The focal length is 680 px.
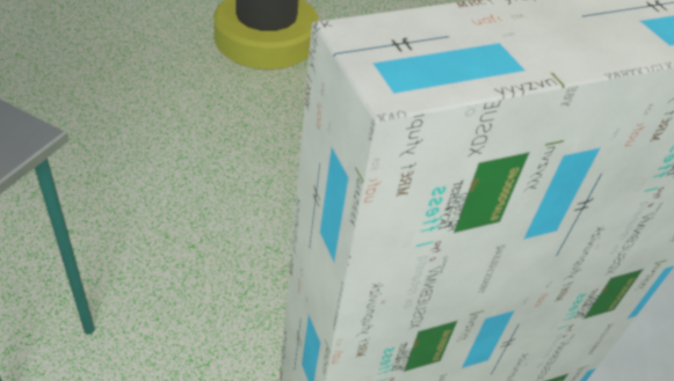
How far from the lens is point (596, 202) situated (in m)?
0.282

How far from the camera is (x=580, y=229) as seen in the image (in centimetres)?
29.5

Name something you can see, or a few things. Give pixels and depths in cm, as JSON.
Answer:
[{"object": "box", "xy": [506, 199], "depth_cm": 25.6}]

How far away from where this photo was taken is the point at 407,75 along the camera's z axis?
21.6 centimetres

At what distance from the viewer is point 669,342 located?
0.535 meters

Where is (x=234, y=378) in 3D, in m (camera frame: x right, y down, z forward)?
(-0.072, 0.133, 0.475)

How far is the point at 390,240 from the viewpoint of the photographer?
247 mm

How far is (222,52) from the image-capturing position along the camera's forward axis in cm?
73.3

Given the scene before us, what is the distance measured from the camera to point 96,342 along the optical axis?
1.580 ft

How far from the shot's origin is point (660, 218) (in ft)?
1.032
